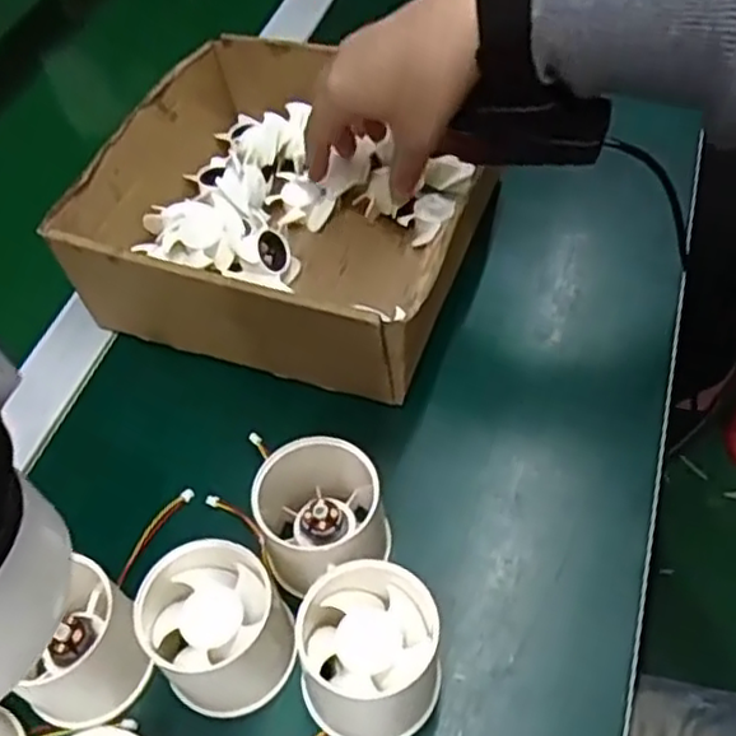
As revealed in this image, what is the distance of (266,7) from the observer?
1.507 metres

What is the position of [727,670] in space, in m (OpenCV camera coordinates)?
(0.483, 0.406, 1.073)

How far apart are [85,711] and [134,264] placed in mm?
199

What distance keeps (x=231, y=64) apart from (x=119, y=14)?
0.946 m

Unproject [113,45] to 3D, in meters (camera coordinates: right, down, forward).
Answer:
(-0.422, -0.536, 1.360)

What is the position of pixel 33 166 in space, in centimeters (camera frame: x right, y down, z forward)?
(-59.2, -35.8, 145.1)

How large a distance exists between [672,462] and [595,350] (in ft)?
2.566

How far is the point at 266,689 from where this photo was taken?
0.325 meters

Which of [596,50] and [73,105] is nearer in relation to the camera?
[596,50]

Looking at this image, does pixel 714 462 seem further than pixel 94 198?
Yes

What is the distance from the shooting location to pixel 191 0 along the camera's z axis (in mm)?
1372

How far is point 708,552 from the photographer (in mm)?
1131

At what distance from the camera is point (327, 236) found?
1.632 feet

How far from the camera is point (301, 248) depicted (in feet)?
1.610

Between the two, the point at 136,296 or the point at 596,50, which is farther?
the point at 136,296

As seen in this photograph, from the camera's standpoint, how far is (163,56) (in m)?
1.411

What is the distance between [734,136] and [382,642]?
262 millimetres

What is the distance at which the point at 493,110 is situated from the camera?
362 mm

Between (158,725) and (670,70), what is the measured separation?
1.109 ft

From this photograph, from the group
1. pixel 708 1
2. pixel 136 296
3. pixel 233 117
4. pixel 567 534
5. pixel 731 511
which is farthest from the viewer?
pixel 731 511

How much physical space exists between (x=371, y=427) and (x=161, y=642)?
150 millimetres

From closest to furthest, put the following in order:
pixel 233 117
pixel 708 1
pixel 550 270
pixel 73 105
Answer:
pixel 708 1
pixel 550 270
pixel 233 117
pixel 73 105

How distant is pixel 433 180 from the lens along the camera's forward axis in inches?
19.17
